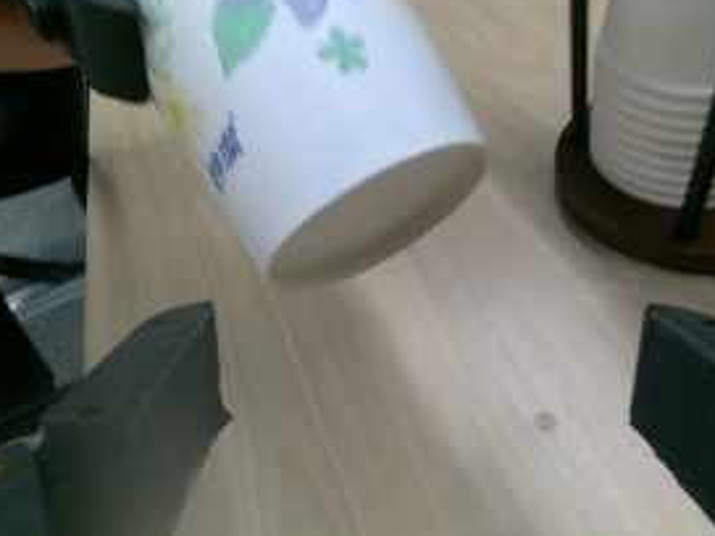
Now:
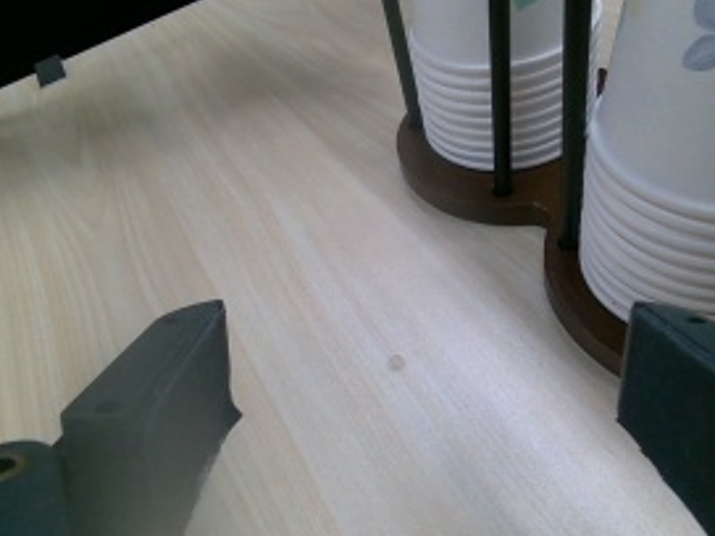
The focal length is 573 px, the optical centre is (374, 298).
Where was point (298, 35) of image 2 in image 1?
[439, 20]
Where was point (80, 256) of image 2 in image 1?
[202, 243]
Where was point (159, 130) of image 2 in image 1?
hidden
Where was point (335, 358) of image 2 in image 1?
[474, 404]
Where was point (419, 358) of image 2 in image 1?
[573, 420]
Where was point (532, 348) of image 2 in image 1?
hidden
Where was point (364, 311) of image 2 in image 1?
[509, 352]
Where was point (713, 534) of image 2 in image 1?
on the gripper
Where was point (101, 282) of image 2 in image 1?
[222, 275]
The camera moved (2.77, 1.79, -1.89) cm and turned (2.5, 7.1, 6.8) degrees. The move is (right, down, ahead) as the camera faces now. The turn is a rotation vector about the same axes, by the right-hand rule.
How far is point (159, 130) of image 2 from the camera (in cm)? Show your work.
Same point in image 1: hidden, so can't triangulate
Depth by eye: about 33.9 cm
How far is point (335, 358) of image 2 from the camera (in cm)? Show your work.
Same point in image 1: (474, 404)
Lens distortion: small
Without the rotation = (474, 404) rotated by (-2.5, -7.1, -6.8) degrees = (416, 420)
Parallax in x = 416 - 335 = 81 px
Pixels from centre = 416 - 374 = 42 px
Depth = (focal length * move right - pixels from centre * move ahead) / parallax = (573 * 2.77 - 42 * (-1.89)) / 81 = (1587.21 - (-79.38)) / 81 = 1666.59 / 81 = 20.6 cm
